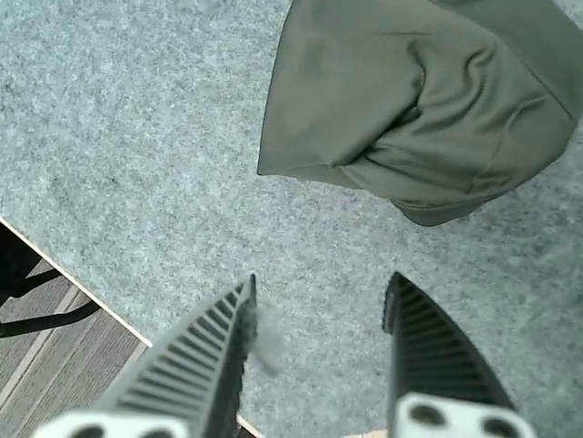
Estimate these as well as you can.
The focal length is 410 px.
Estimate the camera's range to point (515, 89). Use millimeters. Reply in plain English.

The camera's distance to point (515, 89) comes out to 218 millimetres.

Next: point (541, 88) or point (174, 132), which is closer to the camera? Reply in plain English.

Measured from the camera, the closer of point (541, 88) and point (174, 132) is point (541, 88).

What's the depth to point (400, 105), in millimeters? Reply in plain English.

From the lens, point (400, 105) is about 226 millimetres away.

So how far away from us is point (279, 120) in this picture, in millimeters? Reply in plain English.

The z-distance from the camera to point (279, 120) is 256 millimetres.

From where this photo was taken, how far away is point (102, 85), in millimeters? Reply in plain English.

Measured from the camera, point (102, 85) is 289 millimetres away.

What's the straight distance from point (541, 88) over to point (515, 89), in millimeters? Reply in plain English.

Point (541, 88) and point (515, 89) sit about 15 millimetres from each other.

